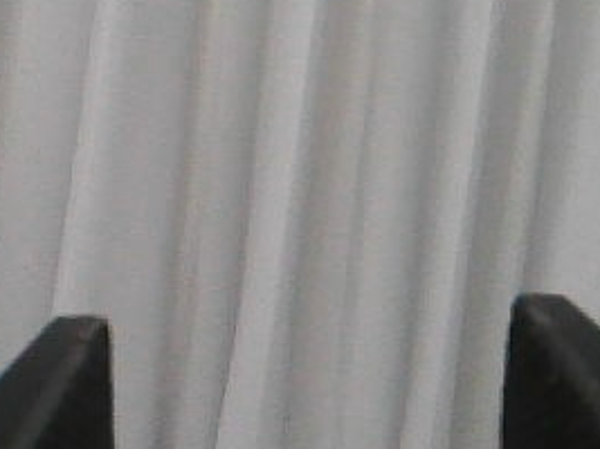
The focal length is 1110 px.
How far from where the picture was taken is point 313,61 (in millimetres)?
765

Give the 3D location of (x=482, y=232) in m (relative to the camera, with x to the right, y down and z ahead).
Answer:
(0.132, 0.005, 0.810)

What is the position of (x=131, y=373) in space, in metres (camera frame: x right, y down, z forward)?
(-0.118, 0.104, 0.800)

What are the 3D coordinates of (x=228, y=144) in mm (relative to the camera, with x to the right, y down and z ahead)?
(-51, -57, 792)

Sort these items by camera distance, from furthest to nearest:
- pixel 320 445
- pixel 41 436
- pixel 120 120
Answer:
pixel 320 445
pixel 120 120
pixel 41 436

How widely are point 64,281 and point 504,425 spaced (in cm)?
66.1

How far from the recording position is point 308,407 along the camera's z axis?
2.728 feet

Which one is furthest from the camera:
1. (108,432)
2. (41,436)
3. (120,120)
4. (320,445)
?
(320,445)

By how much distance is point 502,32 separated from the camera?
0.782 meters

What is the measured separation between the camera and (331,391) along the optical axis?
830 mm

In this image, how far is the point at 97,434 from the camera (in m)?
0.112

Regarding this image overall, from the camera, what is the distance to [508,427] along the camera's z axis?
0.121m

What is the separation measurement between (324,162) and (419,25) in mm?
120

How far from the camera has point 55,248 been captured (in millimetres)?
775

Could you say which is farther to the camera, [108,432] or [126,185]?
[126,185]

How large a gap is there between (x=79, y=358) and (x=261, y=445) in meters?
0.718

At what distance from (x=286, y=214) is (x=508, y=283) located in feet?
0.583

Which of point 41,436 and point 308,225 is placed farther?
point 308,225

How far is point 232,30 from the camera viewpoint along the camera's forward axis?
78.3cm

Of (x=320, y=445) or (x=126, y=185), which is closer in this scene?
(x=126, y=185)

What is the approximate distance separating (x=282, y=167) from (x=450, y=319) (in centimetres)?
16.2

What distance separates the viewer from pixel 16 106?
0.779 m
